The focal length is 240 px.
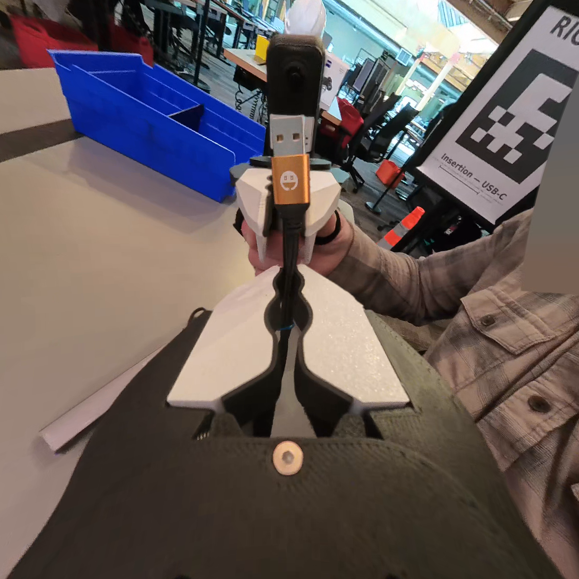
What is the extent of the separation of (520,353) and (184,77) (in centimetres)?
410.4

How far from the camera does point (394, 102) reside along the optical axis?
79.17 inches

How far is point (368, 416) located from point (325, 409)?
13mm

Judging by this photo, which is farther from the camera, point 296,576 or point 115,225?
point 115,225

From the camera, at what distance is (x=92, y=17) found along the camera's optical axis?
207.3 cm

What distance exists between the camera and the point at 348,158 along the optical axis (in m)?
2.421

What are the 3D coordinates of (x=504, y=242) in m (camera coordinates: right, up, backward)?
(0.290, 0.063, -0.327)

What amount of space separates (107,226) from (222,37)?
19.677 feet

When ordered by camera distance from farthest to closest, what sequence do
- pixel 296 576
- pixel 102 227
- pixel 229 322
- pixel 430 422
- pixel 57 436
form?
pixel 102 227
pixel 57 436
pixel 229 322
pixel 430 422
pixel 296 576

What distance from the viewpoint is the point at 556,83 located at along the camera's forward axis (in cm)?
40.0

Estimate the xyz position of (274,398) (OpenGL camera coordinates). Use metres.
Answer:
(-0.005, -0.034, -0.075)

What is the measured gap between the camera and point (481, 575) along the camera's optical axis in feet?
0.119

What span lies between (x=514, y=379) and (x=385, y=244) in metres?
1.304

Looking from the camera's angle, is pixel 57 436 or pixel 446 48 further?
pixel 446 48

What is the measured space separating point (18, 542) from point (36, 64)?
2.919 m

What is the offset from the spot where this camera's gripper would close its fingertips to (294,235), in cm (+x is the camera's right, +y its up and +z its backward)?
(0.2, 1.5, 2.5)

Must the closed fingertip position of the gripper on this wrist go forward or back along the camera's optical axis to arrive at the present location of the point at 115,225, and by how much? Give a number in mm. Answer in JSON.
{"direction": "forward", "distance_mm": 184}

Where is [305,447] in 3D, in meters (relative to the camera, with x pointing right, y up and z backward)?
(0.003, -0.033, -0.051)

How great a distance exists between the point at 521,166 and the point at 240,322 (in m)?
0.638

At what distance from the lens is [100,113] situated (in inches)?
15.00

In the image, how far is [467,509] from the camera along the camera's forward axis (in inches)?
1.67

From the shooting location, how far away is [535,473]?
0.175 m

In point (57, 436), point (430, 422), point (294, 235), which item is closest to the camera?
point (430, 422)

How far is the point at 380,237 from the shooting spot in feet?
8.803

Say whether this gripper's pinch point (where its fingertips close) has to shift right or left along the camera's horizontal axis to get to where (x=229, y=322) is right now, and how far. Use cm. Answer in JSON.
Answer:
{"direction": "left", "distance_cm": 2.2}

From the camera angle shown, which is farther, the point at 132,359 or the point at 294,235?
the point at 132,359

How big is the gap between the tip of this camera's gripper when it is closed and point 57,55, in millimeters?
504
